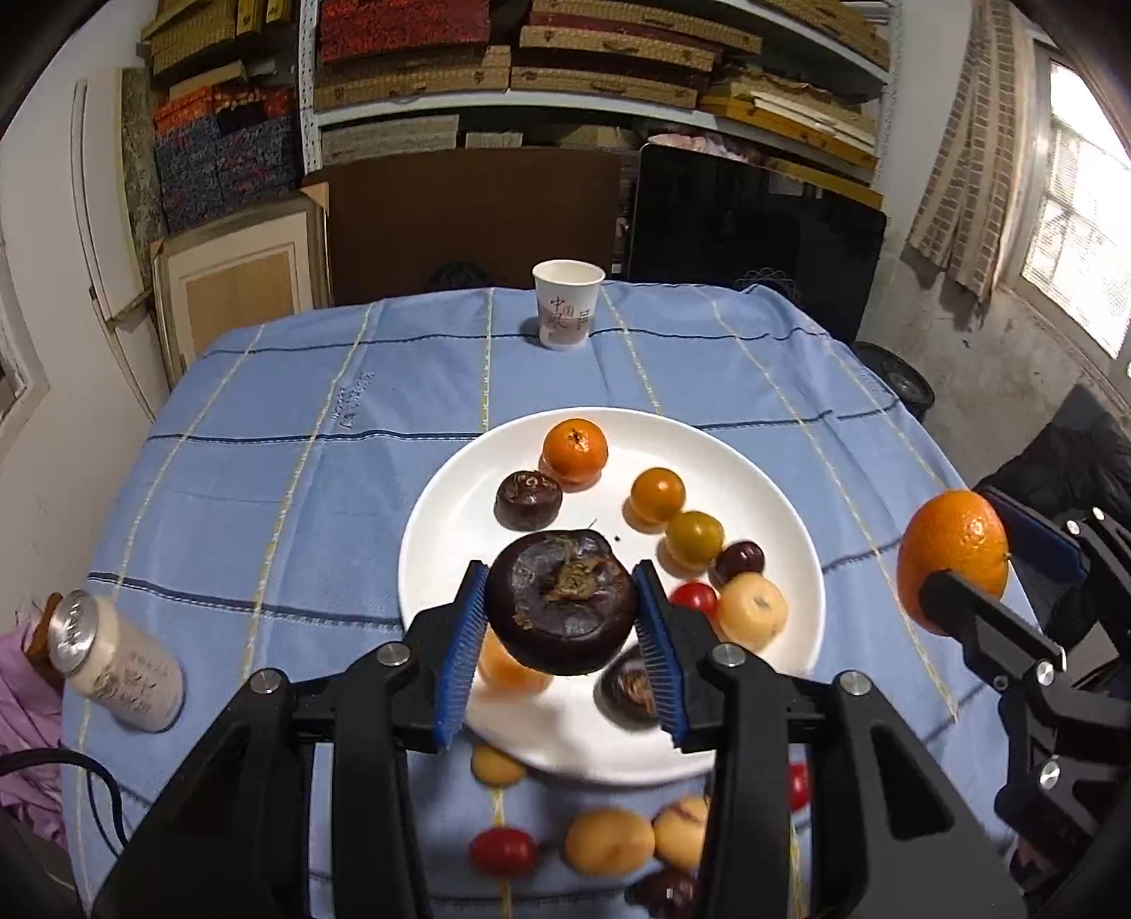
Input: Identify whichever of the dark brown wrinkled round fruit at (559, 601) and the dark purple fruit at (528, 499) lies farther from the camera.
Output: the dark purple fruit
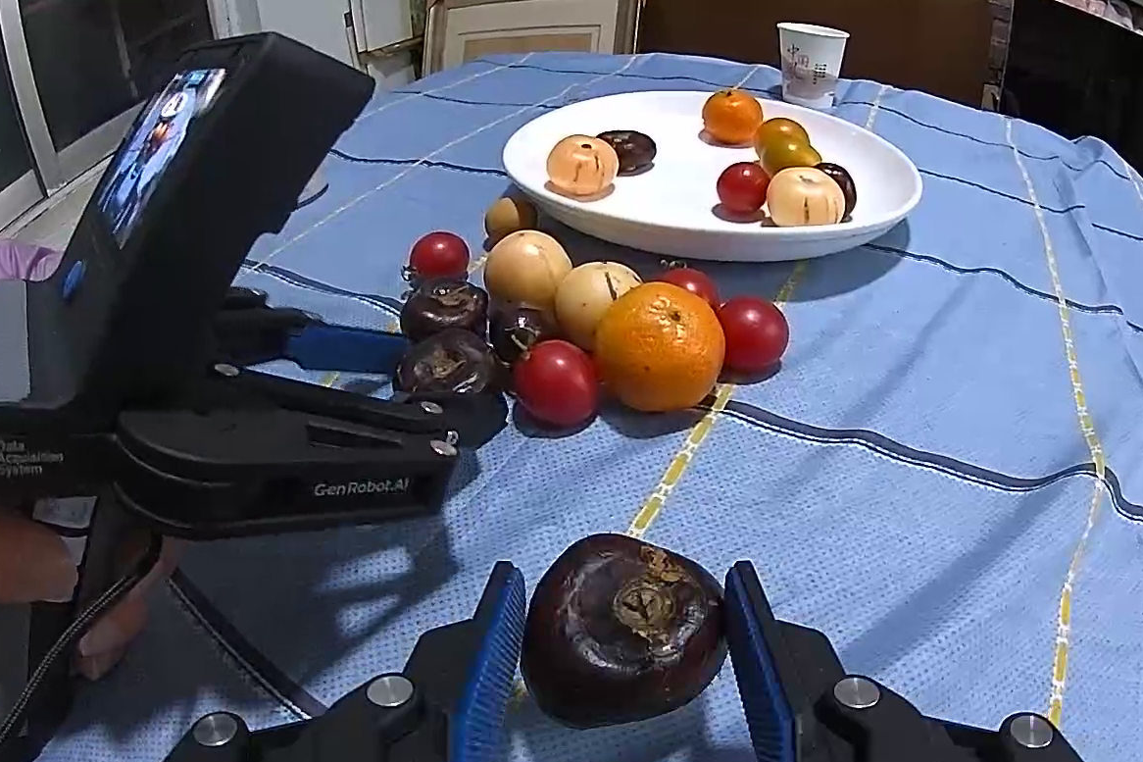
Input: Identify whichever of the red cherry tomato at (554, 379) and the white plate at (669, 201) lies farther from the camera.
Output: the white plate
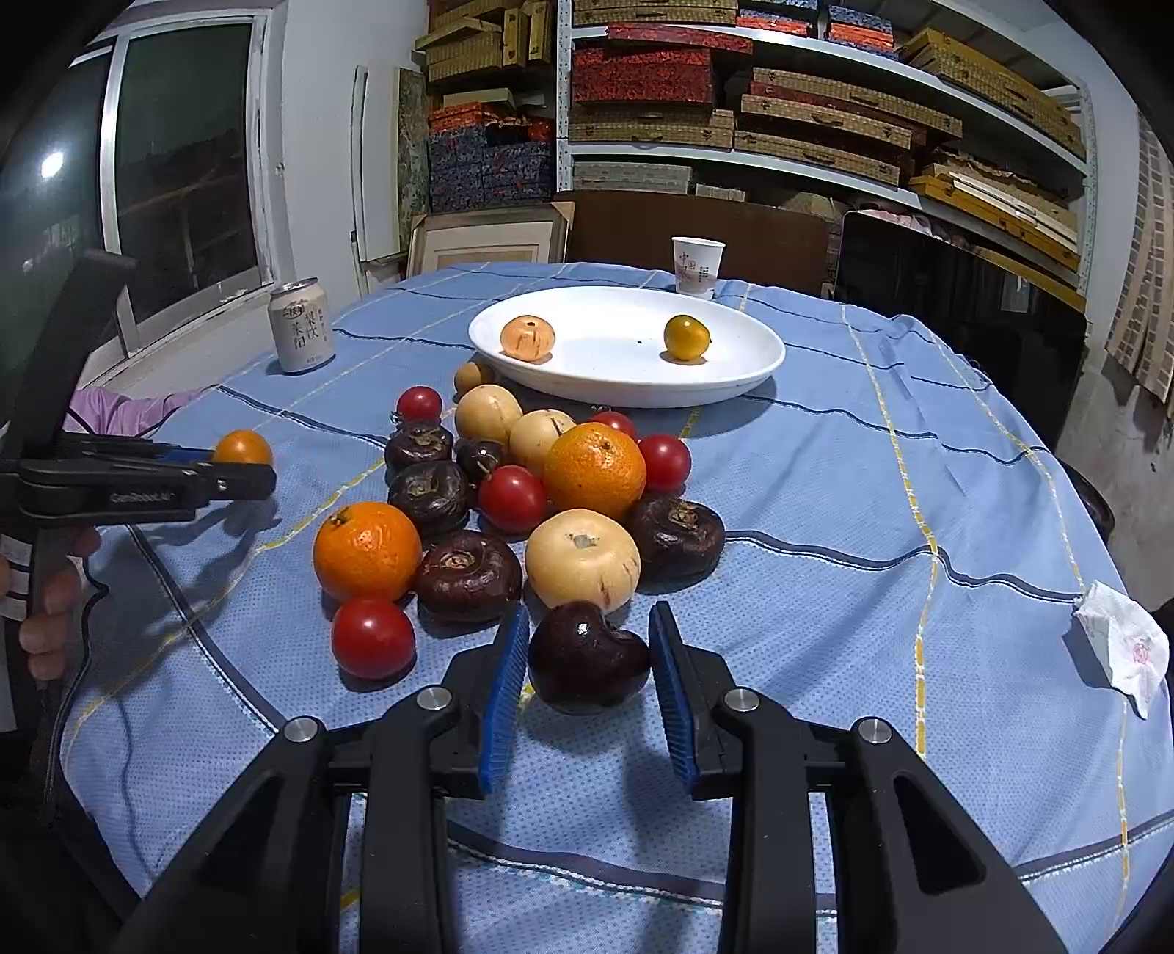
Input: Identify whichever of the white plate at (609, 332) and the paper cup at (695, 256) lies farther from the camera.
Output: the paper cup
